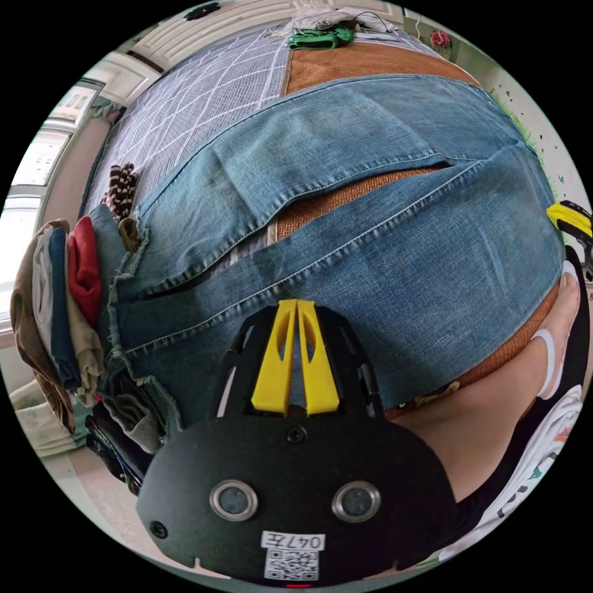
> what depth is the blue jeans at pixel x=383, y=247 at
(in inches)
About 8.7 in.
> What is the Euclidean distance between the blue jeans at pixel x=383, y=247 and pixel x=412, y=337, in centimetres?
13.5 cm or so.
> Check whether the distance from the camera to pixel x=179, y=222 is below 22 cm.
no
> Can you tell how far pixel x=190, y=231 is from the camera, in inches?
I'd estimate 11.8 in.
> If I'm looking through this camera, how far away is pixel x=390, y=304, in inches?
Approximately 8.7 in.
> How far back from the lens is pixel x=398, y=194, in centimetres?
That's 20.8 cm.
